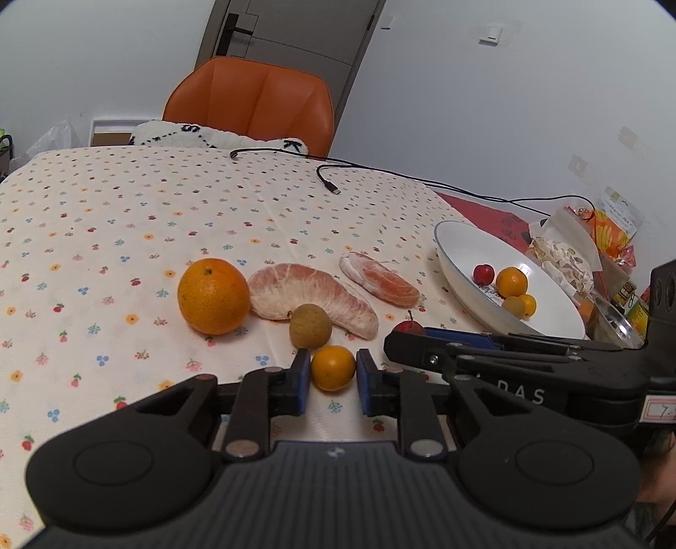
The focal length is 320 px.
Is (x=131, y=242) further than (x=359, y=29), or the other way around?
(x=359, y=29)

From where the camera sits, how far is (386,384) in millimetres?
108

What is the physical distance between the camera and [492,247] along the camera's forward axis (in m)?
0.370

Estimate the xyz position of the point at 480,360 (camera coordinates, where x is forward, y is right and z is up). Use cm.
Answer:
(12.0, 6.0, -3.3)

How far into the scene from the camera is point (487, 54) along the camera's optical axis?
0.855m

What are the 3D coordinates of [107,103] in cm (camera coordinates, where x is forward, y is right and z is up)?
(101.9, -109.8, 86.0)

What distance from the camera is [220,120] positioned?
0.751m

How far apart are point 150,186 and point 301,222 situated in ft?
0.544

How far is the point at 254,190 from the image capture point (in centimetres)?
33.6

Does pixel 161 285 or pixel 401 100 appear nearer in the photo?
pixel 161 285

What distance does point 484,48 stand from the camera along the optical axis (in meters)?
0.856

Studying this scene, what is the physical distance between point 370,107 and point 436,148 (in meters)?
0.526

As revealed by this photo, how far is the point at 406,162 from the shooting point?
1.287 meters

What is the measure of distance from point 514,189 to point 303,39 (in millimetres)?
1275

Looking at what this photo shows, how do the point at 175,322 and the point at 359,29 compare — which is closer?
the point at 175,322

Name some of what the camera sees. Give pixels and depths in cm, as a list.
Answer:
- large peeled pomelo segment (311, 298): 19.7 cm
- smaller peeled segment (379, 284): 24.0 cm
- small orange kumquat (333, 368): 15.1 cm
- brown longan (309, 325): 17.2 cm
- orange chair (249, 106): 76.6 cm

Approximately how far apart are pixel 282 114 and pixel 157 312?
0.784 meters

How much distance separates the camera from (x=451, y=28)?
0.952 m
